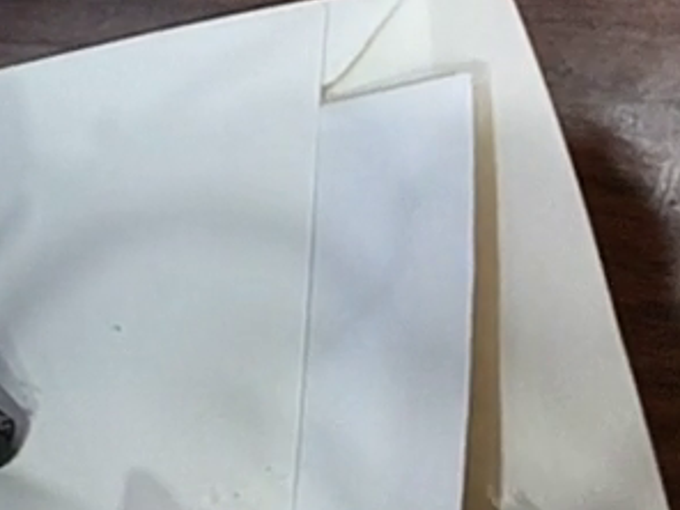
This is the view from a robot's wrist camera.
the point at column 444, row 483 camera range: 11.2cm
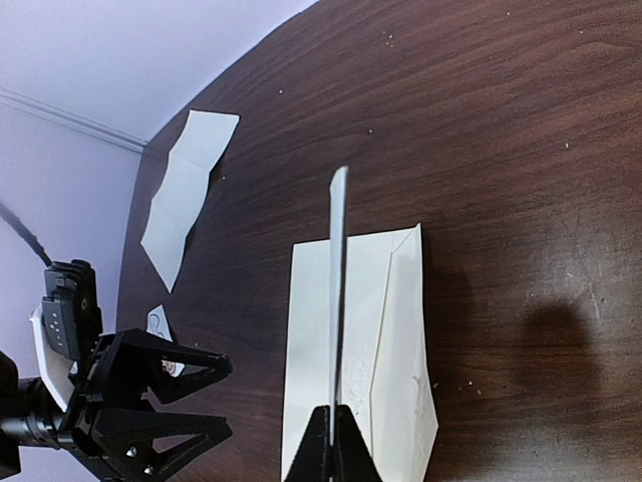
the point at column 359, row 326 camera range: 22.8cm
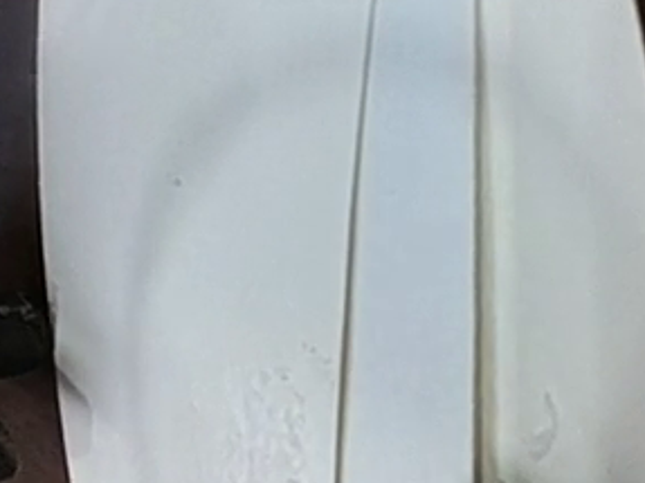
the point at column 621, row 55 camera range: 7.8cm
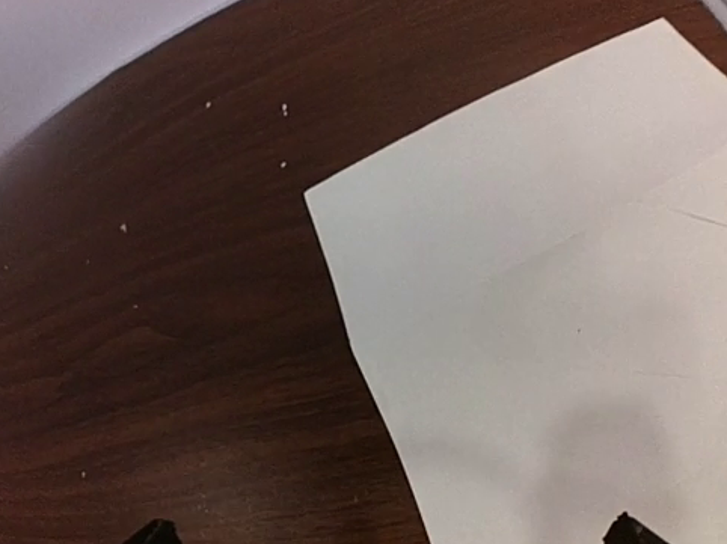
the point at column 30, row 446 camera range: 24.1cm
